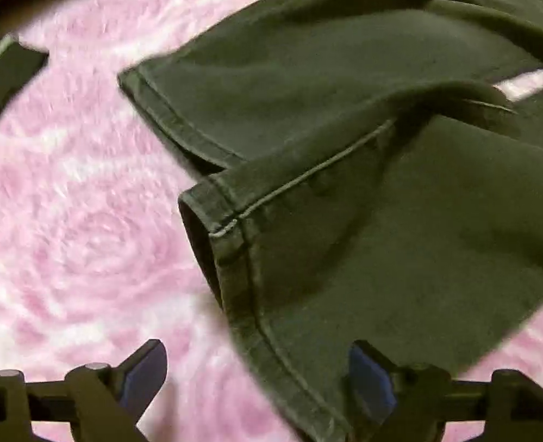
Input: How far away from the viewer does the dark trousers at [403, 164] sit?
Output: Around 234 mm.
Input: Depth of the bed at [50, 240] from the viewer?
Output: Around 206 mm.
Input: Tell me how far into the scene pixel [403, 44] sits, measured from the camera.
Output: Around 311 mm.
